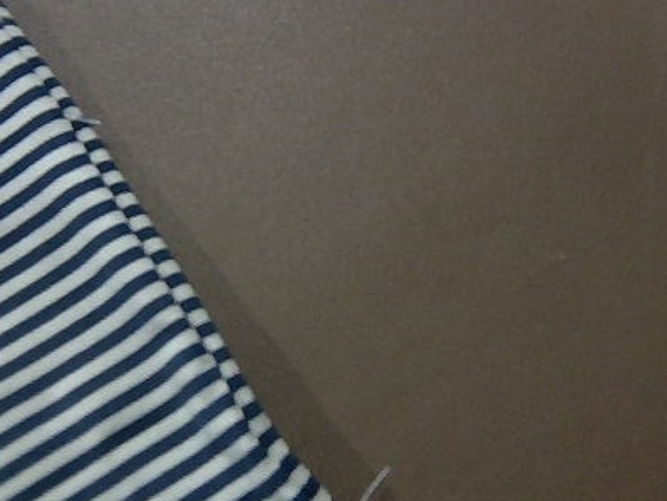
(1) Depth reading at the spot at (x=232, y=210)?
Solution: Its depth is about 17.7 cm.
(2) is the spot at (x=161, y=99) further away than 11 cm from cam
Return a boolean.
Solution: true
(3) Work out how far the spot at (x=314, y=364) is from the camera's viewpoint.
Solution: Approximately 17.1 cm.
